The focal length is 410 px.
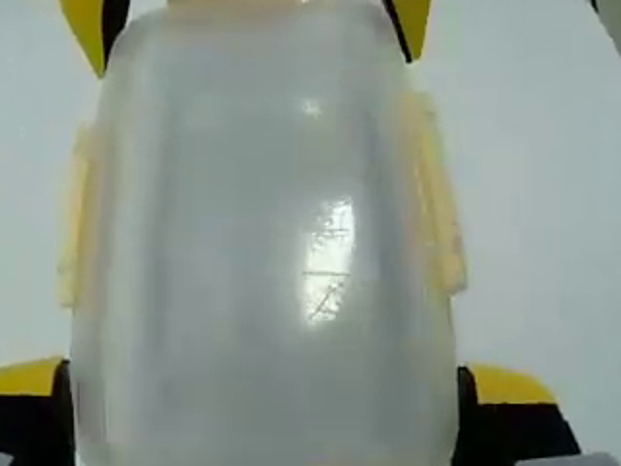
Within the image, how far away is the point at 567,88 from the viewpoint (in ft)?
0.669

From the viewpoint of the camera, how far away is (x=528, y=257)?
17.9cm

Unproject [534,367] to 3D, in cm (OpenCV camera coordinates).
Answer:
(10.5, 6.5, 16.4)

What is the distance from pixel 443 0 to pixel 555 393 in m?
0.235

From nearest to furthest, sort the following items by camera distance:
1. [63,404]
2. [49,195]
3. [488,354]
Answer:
[63,404]
[488,354]
[49,195]

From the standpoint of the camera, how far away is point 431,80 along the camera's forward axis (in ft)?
0.680

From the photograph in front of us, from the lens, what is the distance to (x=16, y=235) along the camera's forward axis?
7.45 inches

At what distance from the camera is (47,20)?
23.8cm

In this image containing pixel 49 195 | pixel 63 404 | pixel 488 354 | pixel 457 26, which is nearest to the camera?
pixel 63 404

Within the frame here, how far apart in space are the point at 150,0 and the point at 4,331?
0.764ft

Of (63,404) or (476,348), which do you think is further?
(476,348)

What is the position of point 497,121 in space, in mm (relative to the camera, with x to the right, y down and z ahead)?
(102, -56, 199)

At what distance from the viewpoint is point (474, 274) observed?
0.178m

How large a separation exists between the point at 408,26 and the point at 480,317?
0.126 m

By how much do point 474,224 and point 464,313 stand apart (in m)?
0.042

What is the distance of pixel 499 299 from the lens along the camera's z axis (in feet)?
0.571

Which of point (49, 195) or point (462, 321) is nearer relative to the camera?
point (462, 321)

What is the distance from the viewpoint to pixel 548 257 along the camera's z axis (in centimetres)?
17.8

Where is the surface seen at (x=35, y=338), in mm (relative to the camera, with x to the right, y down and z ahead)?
(-138, 60, 173)

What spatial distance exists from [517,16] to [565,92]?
0.206ft

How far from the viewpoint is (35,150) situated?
204mm

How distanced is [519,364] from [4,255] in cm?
27.2

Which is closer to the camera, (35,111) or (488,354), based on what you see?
(488,354)
